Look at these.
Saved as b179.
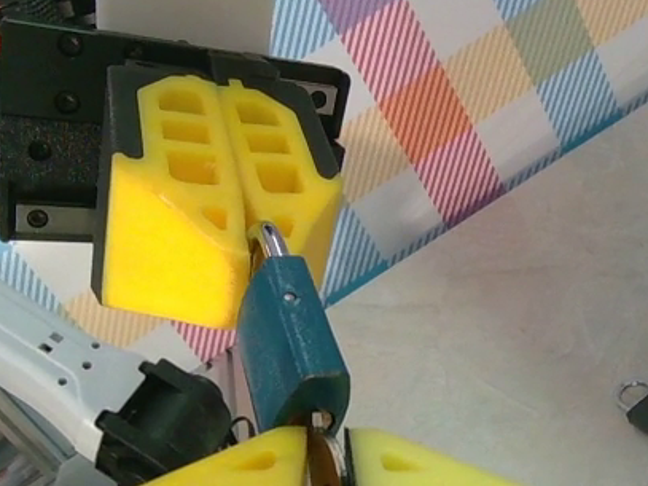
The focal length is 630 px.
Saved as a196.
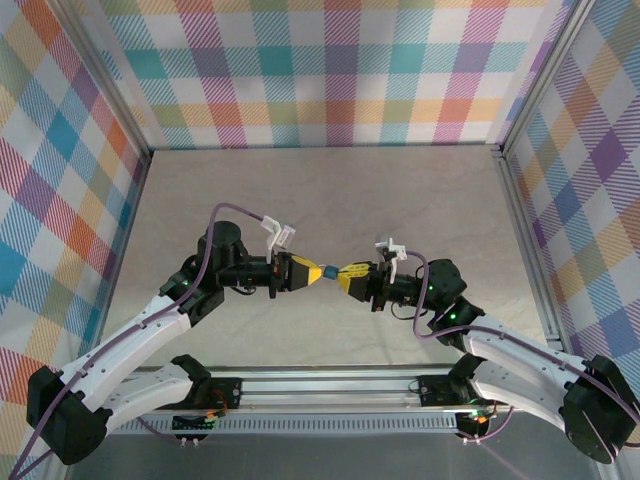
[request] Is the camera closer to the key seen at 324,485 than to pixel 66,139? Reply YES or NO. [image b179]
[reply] YES
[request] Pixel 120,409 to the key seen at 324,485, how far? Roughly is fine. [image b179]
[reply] around 364 millimetres
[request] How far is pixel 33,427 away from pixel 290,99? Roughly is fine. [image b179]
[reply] around 726 millimetres
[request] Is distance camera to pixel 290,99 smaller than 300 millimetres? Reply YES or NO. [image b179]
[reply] YES
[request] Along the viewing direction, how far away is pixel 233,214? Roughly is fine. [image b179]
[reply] around 121 millimetres
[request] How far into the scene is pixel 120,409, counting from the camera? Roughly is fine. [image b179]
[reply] around 414 millimetres
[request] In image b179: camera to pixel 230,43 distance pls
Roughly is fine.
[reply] around 180 millimetres
